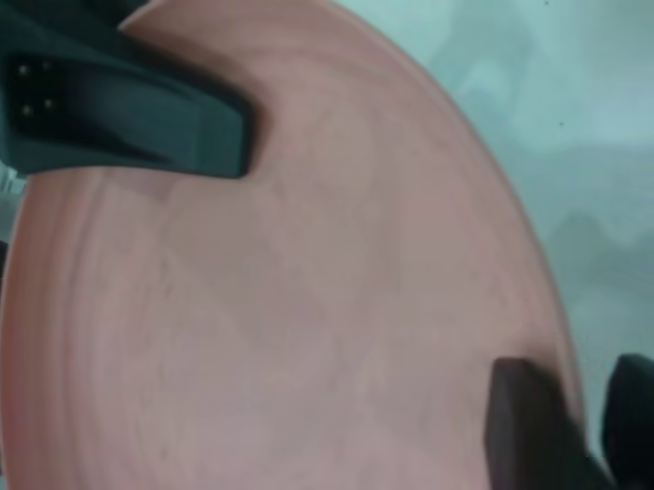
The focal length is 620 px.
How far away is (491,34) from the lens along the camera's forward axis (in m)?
0.346

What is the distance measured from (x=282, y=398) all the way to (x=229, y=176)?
0.066m

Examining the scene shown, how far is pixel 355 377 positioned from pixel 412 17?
11.82 inches

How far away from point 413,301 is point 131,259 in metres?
0.106

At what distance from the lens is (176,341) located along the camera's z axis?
203mm

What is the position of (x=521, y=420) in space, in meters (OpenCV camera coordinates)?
(0.032, 0.027, 0.100)

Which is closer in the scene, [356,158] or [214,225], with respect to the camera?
[356,158]

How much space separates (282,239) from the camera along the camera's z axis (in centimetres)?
17.8

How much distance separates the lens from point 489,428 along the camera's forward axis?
0.412 feet

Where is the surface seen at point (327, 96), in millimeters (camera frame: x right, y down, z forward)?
(2, -40, 163)

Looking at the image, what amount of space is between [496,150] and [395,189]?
196 millimetres

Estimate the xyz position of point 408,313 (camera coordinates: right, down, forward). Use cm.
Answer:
(2.1, 1.6, 15.3)

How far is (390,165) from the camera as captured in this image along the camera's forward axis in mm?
155

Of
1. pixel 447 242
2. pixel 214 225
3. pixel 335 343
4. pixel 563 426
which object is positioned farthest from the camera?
pixel 214 225

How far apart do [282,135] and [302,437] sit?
85mm

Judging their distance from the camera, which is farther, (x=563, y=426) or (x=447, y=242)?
(x=447, y=242)

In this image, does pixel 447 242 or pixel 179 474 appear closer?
pixel 447 242

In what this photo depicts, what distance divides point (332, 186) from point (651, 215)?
0.552 feet

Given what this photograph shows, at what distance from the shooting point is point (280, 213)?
0.582 ft

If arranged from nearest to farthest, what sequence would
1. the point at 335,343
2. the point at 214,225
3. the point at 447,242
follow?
the point at 447,242 < the point at 335,343 < the point at 214,225

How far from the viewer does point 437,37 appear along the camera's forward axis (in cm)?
37.7

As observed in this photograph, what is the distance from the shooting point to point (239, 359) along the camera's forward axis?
18.8cm

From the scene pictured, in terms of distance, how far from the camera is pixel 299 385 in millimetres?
175
